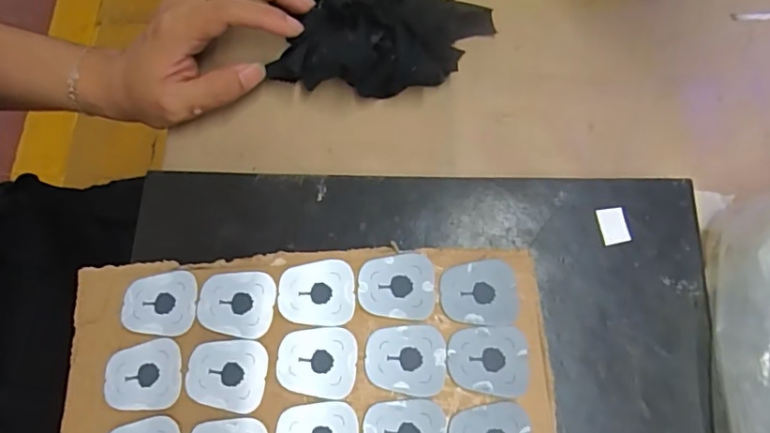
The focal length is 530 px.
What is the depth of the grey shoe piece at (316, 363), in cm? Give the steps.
Opposite edges: (276, 363), (357, 363)
True span ≈ 4.0 cm
Span in pixels = 357 − 276 = 81 px
Depth = focal length × true span ÷ span in pixels = 530 × 4.0 ÷ 81 = 26.2 cm
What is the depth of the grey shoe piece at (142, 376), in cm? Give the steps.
Opposite edges: (104, 375), (181, 375)
True span ≈ 3.9 cm
Span in pixels = 181 − 104 = 77 px
Depth = focal length × true span ÷ span in pixels = 530 × 3.9 ÷ 77 = 26.8 cm
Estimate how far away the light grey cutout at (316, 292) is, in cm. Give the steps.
Opposite edges: (277, 293), (354, 293)
True span ≈ 4.0 cm
Span in pixels = 354 − 277 = 77 px
Depth = focal length × true span ÷ span in pixels = 530 × 4.0 ÷ 77 = 27.5 cm
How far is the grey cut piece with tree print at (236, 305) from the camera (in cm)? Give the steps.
Opposite edges: (197, 303), (274, 303)
True span ≈ 4.0 cm
Span in pixels = 274 − 197 = 77 px
Depth = focal length × true span ÷ span in pixels = 530 × 4.0 ÷ 77 = 27.5 cm
